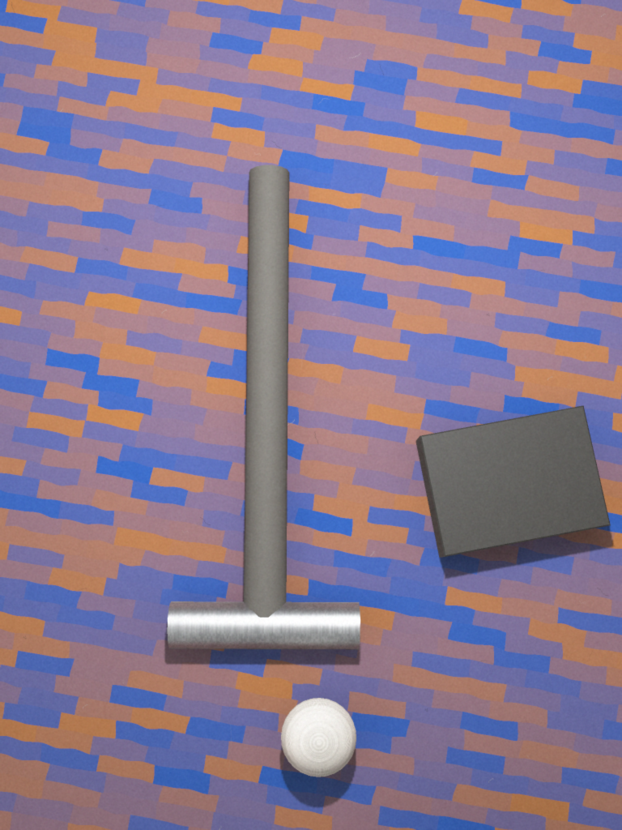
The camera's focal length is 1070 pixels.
Prompt: Checking: how far is the ball @ column 318, row 737 from my camera right now? Reply in plain English.
Response: About 0.589 m.

Prompt: How far away from the viewer does the box @ column 512, row 481 sit? Reply in plain English.
Response: Approximately 0.625 m.

Prompt: depth of the hammer @ column 266, row 466
Reply in plain English.
Response: It's about 0.627 m away.

